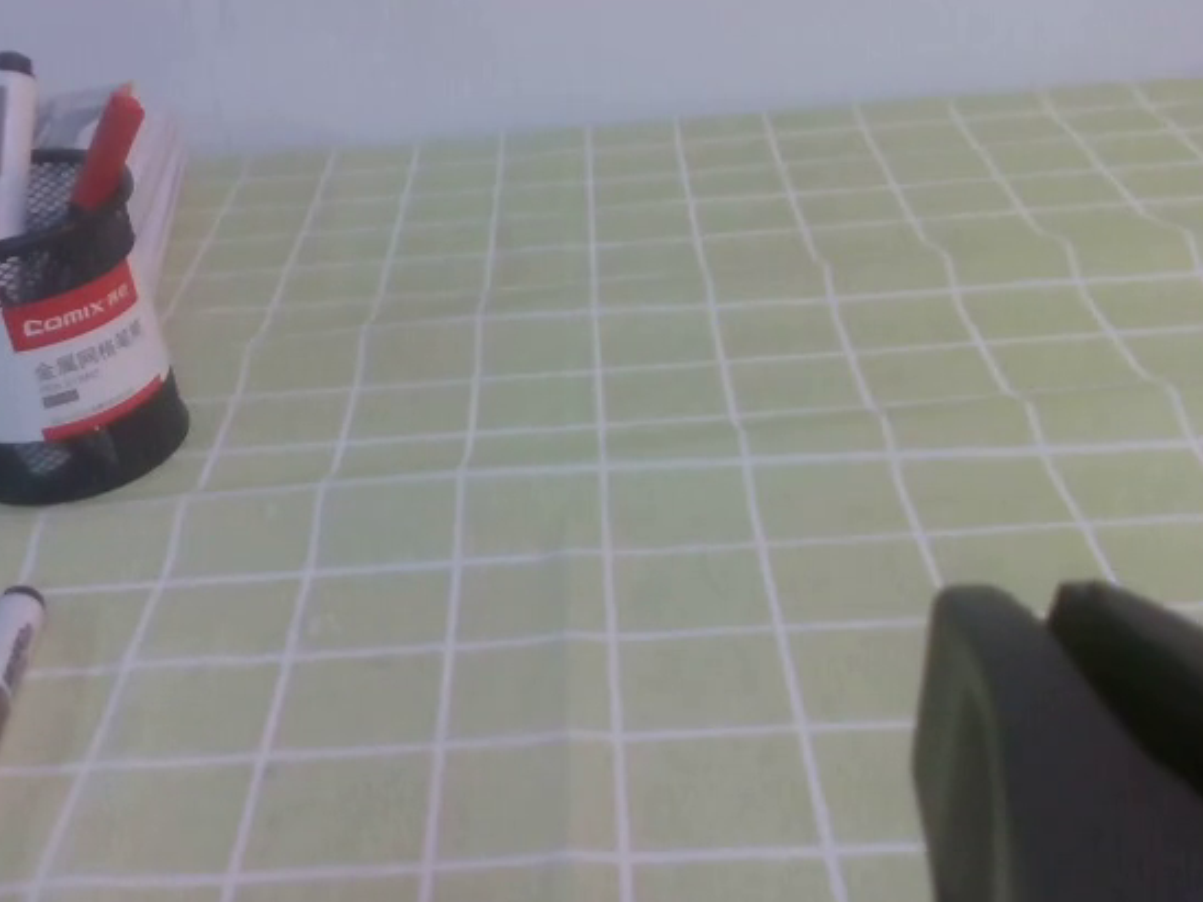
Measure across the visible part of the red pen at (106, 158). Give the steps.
Physical size ≈ 4.6 cm
Endpoints: (87, 211), (131, 91)
Size in pixels = sqrt((131 - 87)^2 + (211 - 91)^2) = 128 px
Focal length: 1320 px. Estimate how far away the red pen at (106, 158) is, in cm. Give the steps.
Depth = focal length * physical size / size in pixels = 1320 * 4.6 / 128 = 47.4 cm
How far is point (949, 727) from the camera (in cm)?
10.8
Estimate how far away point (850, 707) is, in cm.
35.2
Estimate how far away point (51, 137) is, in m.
0.61
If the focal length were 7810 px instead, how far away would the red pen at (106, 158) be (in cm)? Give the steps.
Depth = focal length * physical size / size in pixels = 7810 * 4.6 / 128 = 280.7 cm
